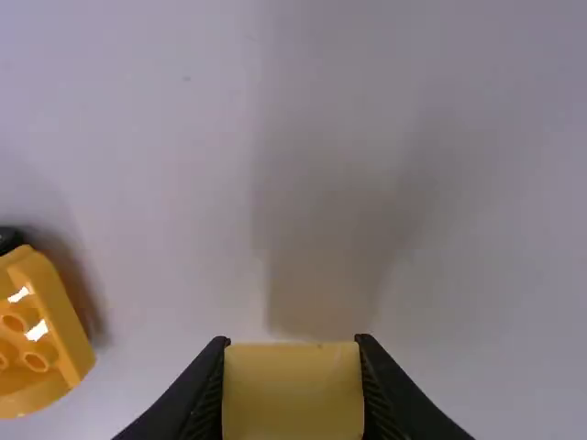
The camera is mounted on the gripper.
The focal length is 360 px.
Input: Does the partly hidden yellow block at (x=292, y=394) appear closer to the camera than the spot at (x=497, y=369) in this picture? Return a boolean.
Output: True
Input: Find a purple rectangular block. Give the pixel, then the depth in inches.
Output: Not in frame.
